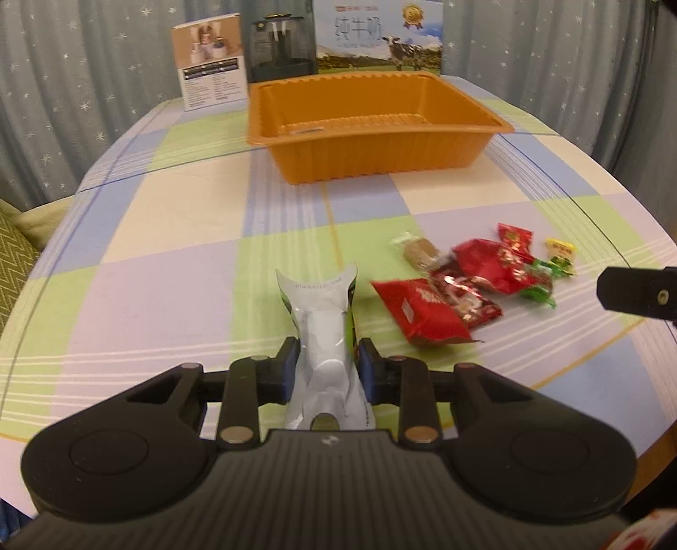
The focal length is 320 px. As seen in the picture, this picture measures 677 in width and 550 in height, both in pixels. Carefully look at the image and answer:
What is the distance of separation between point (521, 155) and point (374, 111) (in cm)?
22.5

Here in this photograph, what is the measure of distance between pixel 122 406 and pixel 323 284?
0.13m

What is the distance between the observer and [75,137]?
2.275 feet

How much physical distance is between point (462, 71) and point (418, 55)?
1.064ft

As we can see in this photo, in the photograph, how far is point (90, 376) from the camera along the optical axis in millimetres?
167

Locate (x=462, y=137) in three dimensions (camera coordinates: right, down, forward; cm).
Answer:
(13.6, -13.3, 28.2)

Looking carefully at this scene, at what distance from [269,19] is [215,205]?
44.2 cm

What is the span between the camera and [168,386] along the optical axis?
82 millimetres

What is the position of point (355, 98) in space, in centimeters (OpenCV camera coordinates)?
(3.8, -24.4, 40.9)

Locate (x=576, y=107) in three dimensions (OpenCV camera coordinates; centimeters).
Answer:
(94.3, -61.2, 80.6)

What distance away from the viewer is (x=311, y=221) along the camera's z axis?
0.889 ft

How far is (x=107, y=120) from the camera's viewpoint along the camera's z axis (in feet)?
2.27

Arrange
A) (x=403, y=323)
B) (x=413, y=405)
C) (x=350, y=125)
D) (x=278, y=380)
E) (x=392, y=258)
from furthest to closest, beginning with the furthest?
(x=350, y=125) > (x=392, y=258) > (x=403, y=323) > (x=278, y=380) > (x=413, y=405)

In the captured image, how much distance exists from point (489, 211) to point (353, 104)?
10.20 inches

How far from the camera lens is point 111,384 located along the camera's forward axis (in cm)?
16.5

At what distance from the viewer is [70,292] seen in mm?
222

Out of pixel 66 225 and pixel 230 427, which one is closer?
pixel 230 427

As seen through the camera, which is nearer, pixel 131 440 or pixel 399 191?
pixel 131 440

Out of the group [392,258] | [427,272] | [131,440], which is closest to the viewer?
[131,440]

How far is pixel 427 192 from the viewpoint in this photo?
297 millimetres

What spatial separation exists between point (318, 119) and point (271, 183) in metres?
0.17

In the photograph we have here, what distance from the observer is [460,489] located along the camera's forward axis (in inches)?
1.68

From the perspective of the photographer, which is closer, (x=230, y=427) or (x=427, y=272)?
(x=230, y=427)
